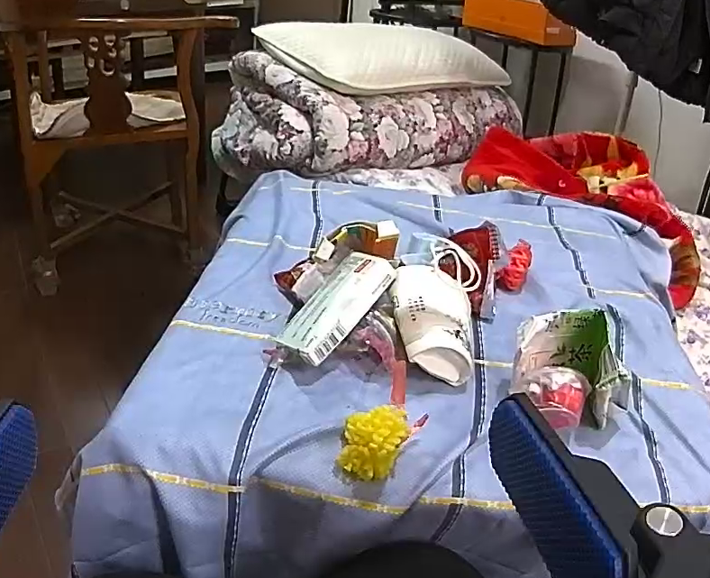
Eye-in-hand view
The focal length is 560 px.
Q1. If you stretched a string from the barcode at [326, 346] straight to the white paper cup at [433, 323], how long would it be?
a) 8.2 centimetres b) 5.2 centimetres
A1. a) 8.2 centimetres

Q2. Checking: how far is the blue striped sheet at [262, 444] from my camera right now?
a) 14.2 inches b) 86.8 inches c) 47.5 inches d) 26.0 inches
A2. a) 14.2 inches

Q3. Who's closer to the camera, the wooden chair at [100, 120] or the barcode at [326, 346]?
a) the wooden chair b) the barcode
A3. b) the barcode

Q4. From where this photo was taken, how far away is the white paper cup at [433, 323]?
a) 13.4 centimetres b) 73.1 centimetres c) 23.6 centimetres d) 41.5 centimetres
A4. d) 41.5 centimetres

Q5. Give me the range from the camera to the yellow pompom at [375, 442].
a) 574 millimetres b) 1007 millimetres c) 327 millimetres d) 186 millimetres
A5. c) 327 millimetres

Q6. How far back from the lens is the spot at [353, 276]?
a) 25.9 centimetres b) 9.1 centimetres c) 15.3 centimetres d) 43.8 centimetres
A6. d) 43.8 centimetres

